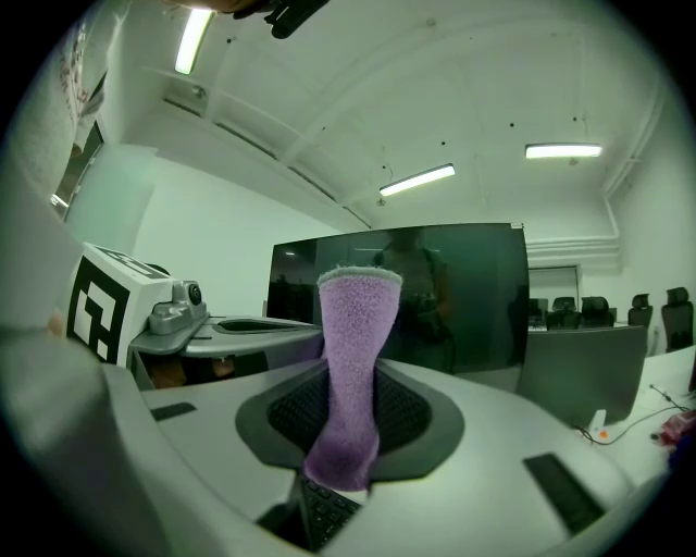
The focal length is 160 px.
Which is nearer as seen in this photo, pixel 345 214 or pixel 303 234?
pixel 303 234

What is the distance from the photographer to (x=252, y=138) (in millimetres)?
2039

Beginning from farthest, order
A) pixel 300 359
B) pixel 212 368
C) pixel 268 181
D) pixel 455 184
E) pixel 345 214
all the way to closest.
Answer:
pixel 345 214 > pixel 455 184 > pixel 268 181 > pixel 300 359 > pixel 212 368

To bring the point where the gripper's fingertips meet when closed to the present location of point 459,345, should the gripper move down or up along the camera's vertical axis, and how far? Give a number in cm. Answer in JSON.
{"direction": "down", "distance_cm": 6.2}

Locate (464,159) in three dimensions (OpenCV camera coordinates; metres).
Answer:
(1.835, -1.942, 2.019)

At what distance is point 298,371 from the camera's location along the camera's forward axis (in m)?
0.08

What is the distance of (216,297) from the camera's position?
1681mm

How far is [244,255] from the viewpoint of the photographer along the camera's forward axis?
200.0cm

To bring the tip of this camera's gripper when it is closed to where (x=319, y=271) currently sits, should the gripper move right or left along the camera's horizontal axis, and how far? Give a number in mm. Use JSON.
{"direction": "left", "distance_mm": 72}

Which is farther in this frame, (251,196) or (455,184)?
(455,184)

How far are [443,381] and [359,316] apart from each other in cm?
5.7

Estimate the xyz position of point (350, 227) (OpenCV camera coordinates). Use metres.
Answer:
(-0.039, -1.188, 3.777)

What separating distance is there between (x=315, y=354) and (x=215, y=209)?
2609 mm

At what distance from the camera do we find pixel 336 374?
0.291ft

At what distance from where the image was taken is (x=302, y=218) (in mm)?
2807

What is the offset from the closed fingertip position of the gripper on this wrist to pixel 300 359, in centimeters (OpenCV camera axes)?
(-3.1, 0.6, 0.3)

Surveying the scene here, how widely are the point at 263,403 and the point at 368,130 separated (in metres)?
2.95

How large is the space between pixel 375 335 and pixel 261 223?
2676 mm

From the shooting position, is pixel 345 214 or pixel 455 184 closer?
pixel 455 184

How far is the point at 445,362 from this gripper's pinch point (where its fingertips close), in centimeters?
23.9

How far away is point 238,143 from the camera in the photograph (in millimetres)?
1874

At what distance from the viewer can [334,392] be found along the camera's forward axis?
0.297 feet

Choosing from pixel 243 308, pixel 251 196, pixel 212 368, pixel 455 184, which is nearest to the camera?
pixel 212 368

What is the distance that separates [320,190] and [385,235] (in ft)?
11.26

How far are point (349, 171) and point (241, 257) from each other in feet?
7.99

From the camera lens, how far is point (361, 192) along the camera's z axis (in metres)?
3.21

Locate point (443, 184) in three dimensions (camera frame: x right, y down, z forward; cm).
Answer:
(173.7, -179.9, 266.5)
